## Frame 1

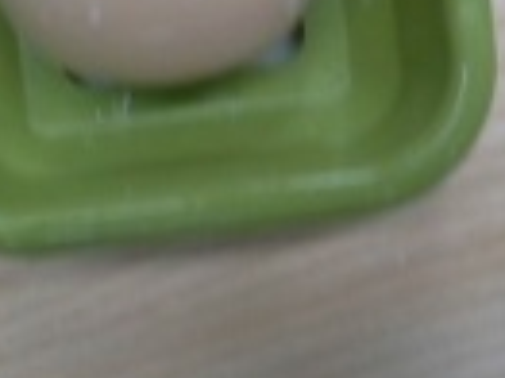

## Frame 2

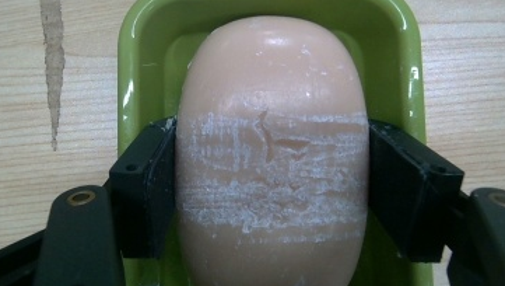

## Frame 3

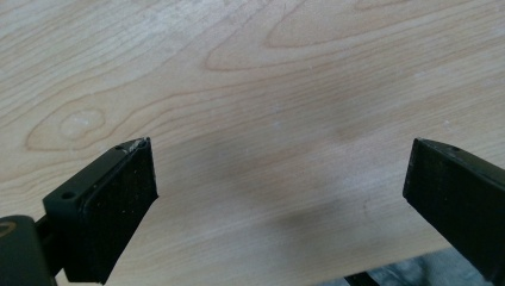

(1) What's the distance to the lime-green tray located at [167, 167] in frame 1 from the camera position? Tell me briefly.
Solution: Estimated at 14.2 cm.
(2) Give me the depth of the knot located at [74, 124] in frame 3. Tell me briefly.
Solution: Somewhere near 12.4 cm.
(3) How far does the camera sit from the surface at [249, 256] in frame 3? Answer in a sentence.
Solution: I'd estimate 14.0 cm.
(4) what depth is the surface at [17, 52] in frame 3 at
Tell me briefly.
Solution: Around 11.5 cm.
